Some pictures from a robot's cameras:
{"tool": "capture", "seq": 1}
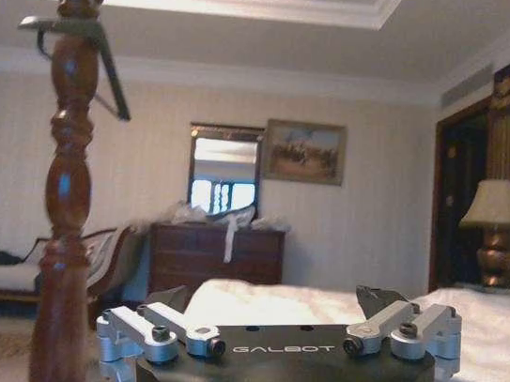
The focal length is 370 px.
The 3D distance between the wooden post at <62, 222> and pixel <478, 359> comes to 1.00 metres.
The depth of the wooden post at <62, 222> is 0.67 metres.
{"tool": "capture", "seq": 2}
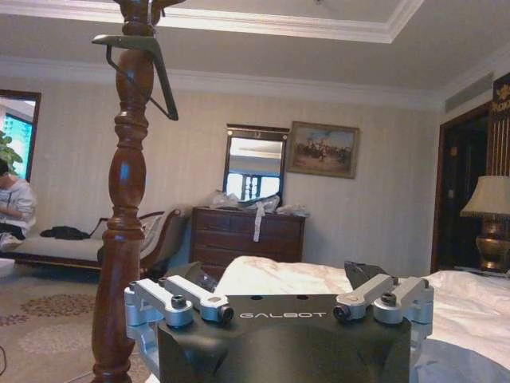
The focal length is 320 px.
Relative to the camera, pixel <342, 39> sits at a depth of 2.83 metres.
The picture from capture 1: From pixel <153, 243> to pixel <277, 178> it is 1.39 metres.
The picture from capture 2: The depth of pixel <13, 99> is 3.94 metres.
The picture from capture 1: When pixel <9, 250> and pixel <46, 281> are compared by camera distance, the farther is pixel <9, 250>.
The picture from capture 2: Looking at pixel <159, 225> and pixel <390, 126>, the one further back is pixel <390, 126>.
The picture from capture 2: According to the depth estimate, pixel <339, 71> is 3.46 metres from the camera.
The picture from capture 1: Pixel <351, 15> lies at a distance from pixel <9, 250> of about 3.78 metres.
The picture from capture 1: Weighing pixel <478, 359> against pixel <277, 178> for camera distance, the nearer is pixel <478, 359>.
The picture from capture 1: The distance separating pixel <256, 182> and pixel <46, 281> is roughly 3.14 metres.
